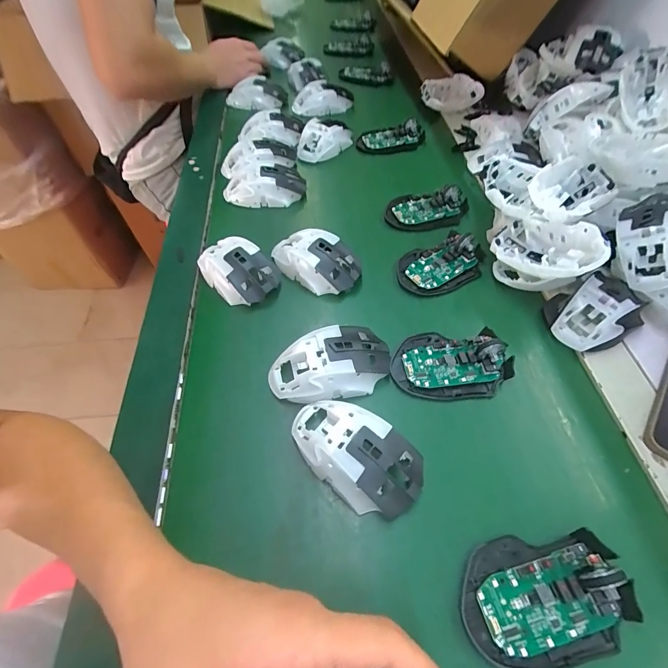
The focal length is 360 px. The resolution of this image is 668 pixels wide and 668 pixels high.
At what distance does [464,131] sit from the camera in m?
0.616

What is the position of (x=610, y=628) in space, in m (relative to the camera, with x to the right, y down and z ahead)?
(0.186, 0.198, 0.243)

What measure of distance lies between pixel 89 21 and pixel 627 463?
3.065 ft

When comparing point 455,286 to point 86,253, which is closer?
point 455,286

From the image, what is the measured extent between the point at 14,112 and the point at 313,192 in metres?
1.026

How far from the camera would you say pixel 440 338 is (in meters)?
0.373

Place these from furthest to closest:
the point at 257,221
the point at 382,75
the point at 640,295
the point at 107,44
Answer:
the point at 382,75 > the point at 107,44 > the point at 257,221 > the point at 640,295

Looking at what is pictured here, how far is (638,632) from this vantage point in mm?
277

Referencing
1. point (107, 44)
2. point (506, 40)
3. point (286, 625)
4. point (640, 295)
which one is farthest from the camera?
point (506, 40)

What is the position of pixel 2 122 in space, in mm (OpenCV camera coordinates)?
(-883, -563, 962)

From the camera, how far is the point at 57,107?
1.030 metres

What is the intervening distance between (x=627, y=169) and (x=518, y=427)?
33.4cm

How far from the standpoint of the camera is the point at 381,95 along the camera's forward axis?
710mm

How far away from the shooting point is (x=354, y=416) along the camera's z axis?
0.298 meters

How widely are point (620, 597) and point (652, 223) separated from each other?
33.7cm

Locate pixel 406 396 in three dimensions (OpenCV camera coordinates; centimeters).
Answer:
(6.9, 5.9, 34.4)

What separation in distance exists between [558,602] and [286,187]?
0.520m

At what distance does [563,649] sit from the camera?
0.763 ft

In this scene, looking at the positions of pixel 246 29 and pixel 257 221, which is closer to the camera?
pixel 257 221

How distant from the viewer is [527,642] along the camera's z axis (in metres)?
0.233

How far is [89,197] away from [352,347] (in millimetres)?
1365

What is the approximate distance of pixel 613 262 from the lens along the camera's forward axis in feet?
1.321

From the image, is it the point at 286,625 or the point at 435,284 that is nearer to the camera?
the point at 286,625
